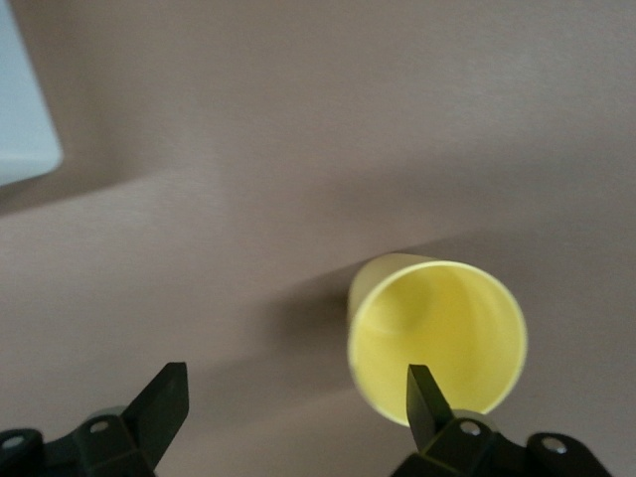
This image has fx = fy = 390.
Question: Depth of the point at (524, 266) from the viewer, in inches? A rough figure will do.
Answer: The point at (524, 266) sits about 10 in away.

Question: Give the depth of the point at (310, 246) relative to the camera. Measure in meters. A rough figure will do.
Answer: Approximately 0.24 m.

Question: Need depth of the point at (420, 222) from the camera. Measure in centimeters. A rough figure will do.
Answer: The depth is 24 cm.

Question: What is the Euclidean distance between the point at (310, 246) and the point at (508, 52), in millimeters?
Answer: About 165 mm, straight-line.

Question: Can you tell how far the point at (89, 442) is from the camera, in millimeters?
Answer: Roughly 98 mm from the viewpoint.

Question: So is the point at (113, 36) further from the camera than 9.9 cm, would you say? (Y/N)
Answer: Y

